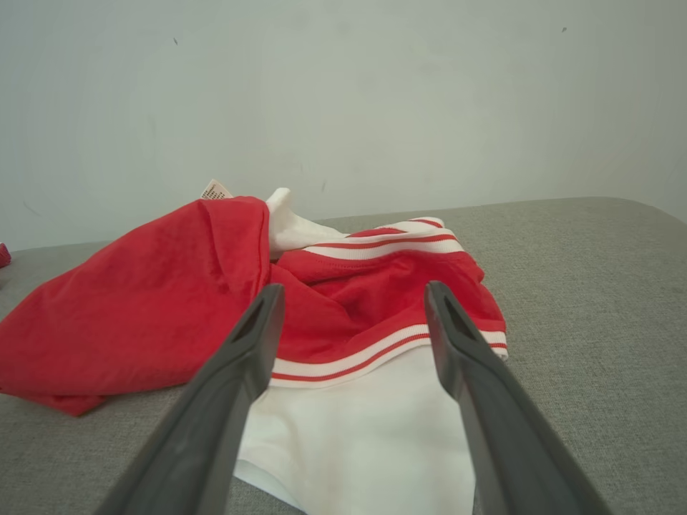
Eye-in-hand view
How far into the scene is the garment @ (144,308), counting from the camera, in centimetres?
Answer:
23
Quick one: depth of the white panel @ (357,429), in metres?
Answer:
0.19
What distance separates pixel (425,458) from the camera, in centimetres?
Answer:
17
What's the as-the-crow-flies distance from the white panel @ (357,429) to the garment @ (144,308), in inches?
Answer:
6
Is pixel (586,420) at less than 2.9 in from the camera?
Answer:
no
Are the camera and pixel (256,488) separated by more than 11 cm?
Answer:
yes
